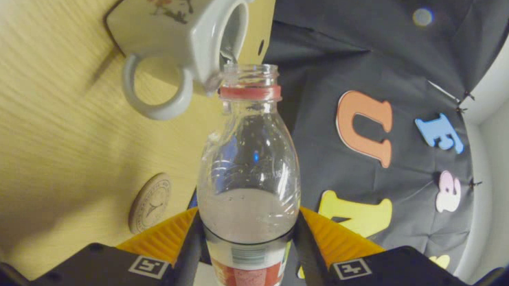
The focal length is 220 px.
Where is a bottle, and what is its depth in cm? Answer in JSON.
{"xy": [249, 173], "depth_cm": 10.1}
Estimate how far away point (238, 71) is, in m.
0.106
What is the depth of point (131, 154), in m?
0.217
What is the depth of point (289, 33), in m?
1.091
